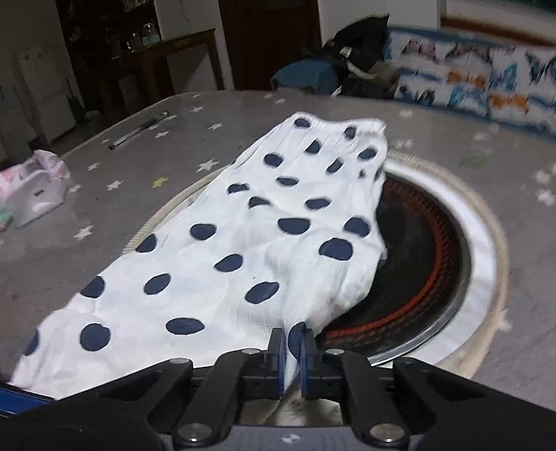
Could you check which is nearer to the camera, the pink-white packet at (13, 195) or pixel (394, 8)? The pink-white packet at (13, 195)
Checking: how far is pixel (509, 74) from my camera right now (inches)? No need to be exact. Approx. 48 inches
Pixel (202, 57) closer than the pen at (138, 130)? No
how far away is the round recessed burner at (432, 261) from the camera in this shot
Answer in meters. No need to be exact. Approx. 0.22 meters
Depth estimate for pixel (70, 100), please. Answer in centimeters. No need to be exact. Approx. 340 centimeters
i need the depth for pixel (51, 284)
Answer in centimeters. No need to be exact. Approx. 24 centimeters
